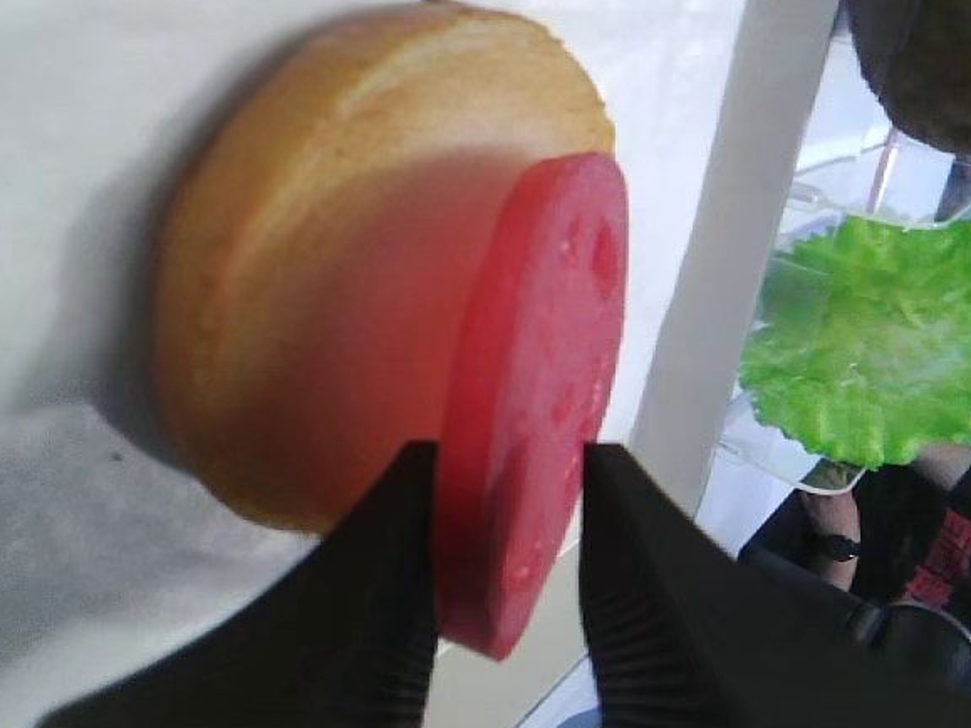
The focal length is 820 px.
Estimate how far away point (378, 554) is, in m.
0.084
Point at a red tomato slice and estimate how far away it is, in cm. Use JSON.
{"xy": [542, 324], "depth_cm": 10.8}
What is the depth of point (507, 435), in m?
0.101
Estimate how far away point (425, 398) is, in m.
0.121
